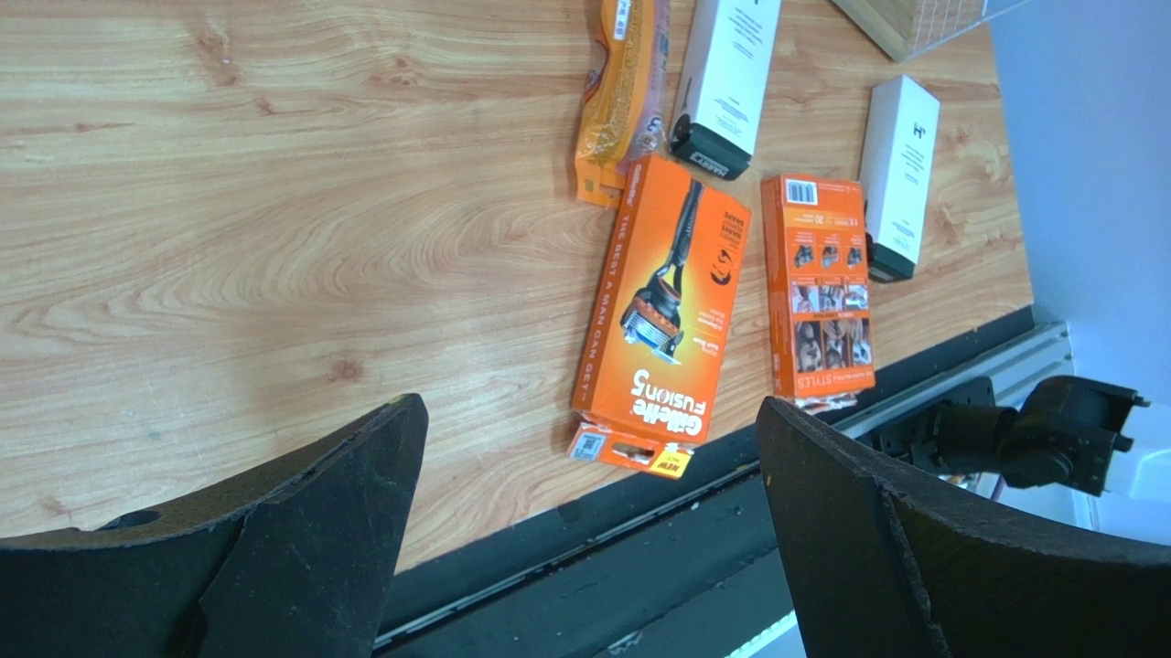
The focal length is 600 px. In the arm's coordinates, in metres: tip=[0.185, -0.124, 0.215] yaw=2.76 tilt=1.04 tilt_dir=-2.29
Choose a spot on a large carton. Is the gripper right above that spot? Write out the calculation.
Large carton: pixel (667, 315)
Spot straight below the gripper: (406, 391)
Error right in the picture ≈ 0.162 m
Error up in the picture ≈ 0.051 m
Picture right, in the arm's axes = (cos(yaw), sin(yaw)) = (cos(2.76), sin(2.76)) = (-0.928, 0.372)
Picture up, in the arm's axes = (-sin(yaw), cos(yaw)) = (-0.372, -0.928)
Move = error right * picture right + error up * picture up = 0.162 * (-0.928, 0.372) + 0.051 * (-0.372, -0.928) = (-0.169, 0.013) m
New position = tip + move = (0.185, -0.124) + (-0.169, 0.013) = (0.016, -0.111) m
Length of the move = sqrt((-0.169)^2 + 0.013^2) = 0.169 m
Lined up (within 0.02 m)? 0.169 >= 0.02, so no
